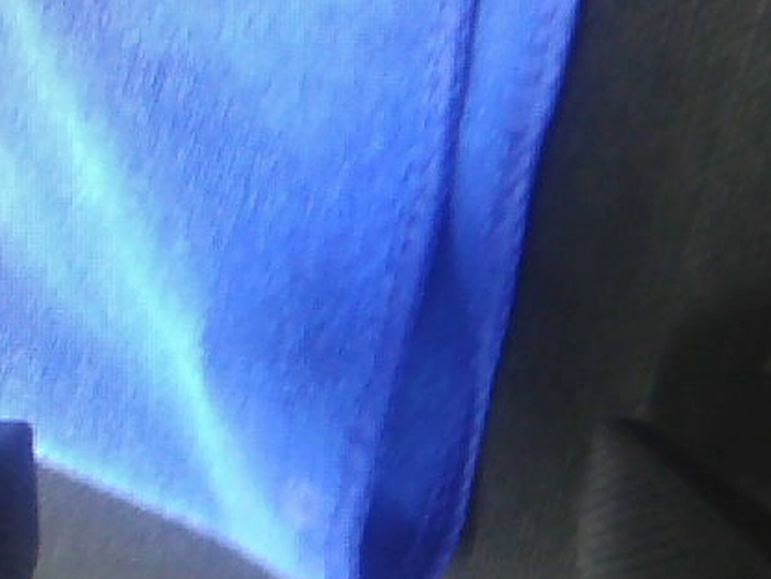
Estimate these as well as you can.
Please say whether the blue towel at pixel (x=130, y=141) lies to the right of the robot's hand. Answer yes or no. no
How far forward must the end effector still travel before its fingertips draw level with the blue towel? 5.7 centimetres
